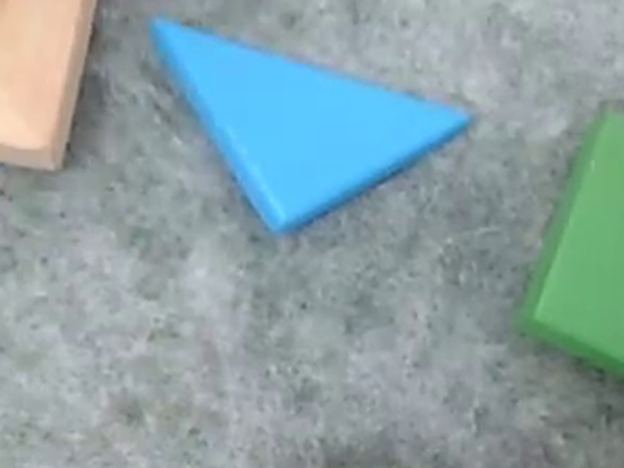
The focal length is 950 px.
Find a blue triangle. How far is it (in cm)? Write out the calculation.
Position in the image: (306, 135)
Opposite edges: (265, 221), (312, 66)
Size in pixels = √((312 − 265)² + (221 − 66)²) = 162 px
Real size ≈ 2.4 cm
Distance = focal length × real size ÷ size in pixels = 950 × 2.4 ÷ 162 = 14.1 cm
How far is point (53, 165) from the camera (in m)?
0.13
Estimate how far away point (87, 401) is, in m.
0.13
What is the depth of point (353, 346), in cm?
14.2
